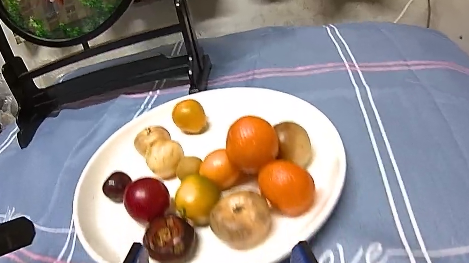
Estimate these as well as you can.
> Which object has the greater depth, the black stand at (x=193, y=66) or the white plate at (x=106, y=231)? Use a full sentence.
From the camera's viewpoint, the farther of the black stand at (x=193, y=66) and the white plate at (x=106, y=231) is the black stand.
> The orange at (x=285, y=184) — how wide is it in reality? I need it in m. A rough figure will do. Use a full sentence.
From the image, the width of the orange at (x=285, y=184) is estimated at 0.05 m.
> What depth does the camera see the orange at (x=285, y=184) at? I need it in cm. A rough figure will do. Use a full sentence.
The range from the camera to the orange at (x=285, y=184) is 22 cm.
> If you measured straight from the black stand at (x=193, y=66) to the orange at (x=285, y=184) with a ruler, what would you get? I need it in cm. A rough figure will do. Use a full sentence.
A string stretched from the black stand at (x=193, y=66) to the orange at (x=285, y=184) would measure 26 cm.
